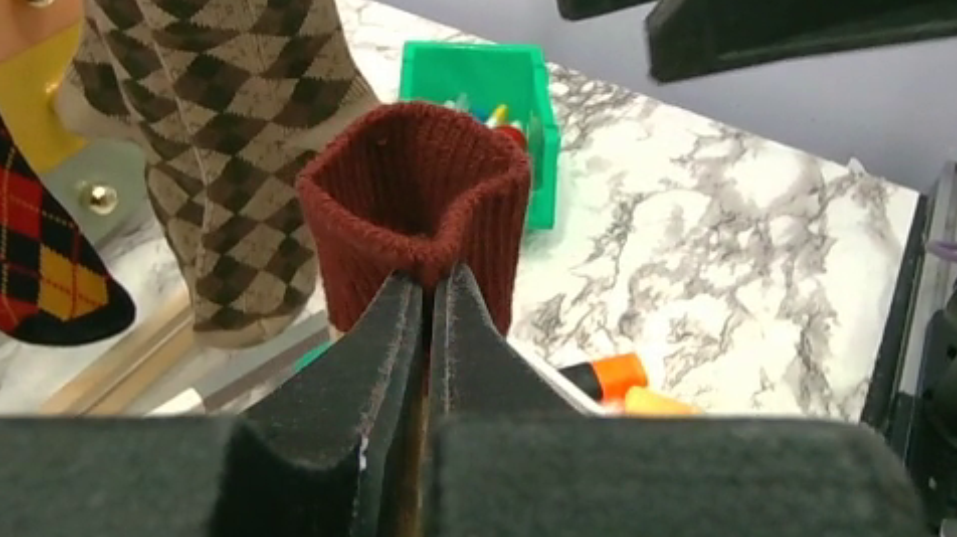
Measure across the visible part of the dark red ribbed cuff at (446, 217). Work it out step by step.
Actual span ≈ 4.2 cm
Endpoints: (306, 217), (523, 217)
Span in the image = 523 − 306 = 217 px
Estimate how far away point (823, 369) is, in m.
0.531
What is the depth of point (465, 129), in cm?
16.8
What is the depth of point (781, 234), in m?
0.638
